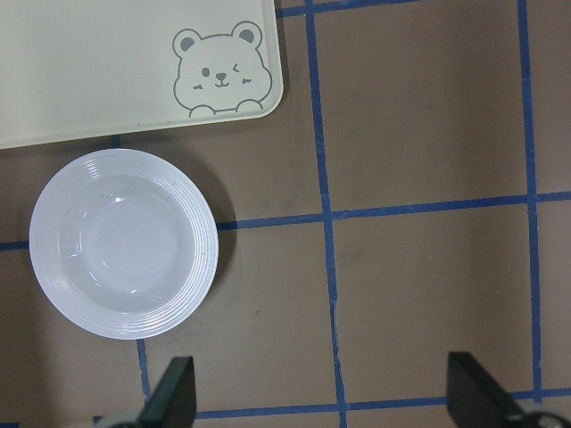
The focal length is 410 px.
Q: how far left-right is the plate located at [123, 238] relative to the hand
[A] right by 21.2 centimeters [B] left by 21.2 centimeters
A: B
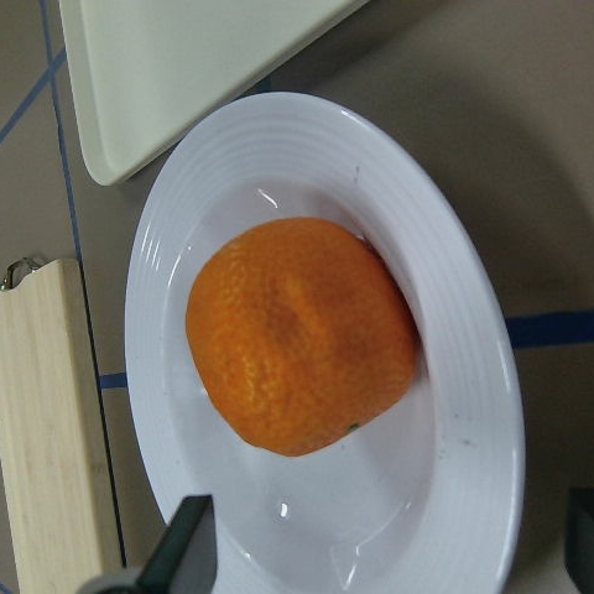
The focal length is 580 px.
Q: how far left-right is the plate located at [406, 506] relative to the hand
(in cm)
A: right by 0.9 centimeters
